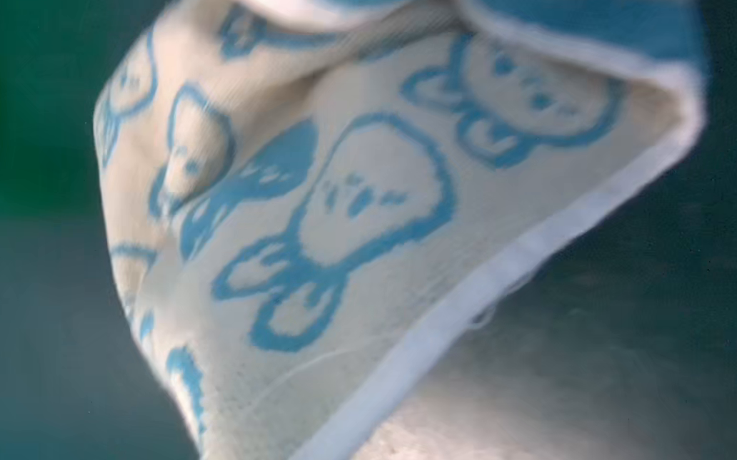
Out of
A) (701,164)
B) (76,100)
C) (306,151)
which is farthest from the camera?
(76,100)

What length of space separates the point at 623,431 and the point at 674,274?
5.1 centimetres

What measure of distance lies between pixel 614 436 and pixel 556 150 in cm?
10.3

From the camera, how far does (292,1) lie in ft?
0.435

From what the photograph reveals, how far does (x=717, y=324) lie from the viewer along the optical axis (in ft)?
0.553

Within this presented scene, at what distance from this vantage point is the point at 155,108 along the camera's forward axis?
0.176 m

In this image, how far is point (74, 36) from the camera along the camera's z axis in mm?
247

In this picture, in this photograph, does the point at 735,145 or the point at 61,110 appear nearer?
the point at 735,145

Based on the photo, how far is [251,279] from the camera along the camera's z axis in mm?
115

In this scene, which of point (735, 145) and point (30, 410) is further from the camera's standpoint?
point (30, 410)

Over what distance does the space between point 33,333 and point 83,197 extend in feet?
0.425

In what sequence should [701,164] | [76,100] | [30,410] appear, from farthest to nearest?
[30,410] > [76,100] > [701,164]

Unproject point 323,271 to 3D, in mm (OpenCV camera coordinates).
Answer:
(-11, 9, 112)

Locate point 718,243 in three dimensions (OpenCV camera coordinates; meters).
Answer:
(0.095, 0.004, 0.165)

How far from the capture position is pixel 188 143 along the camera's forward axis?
0.544 ft

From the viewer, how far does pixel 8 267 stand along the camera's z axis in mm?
311

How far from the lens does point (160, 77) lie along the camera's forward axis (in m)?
0.174

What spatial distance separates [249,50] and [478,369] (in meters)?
0.138

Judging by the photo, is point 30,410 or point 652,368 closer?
point 652,368

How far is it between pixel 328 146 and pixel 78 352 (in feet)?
0.857

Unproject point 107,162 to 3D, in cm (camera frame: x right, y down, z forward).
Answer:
(-11.3, -2.8, 18.9)

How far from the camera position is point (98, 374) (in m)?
0.287

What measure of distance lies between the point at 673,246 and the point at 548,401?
61 millimetres
